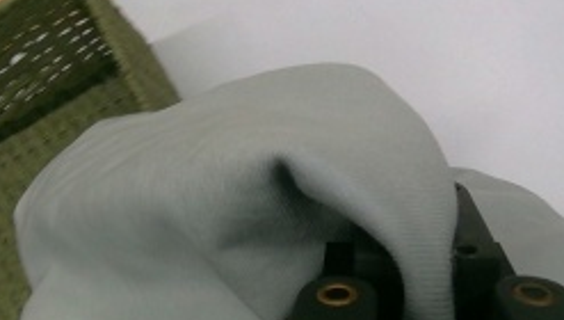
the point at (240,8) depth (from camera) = 44.0 centimetres
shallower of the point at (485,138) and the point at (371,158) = the point at (371,158)
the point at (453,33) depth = 41.5 centimetres
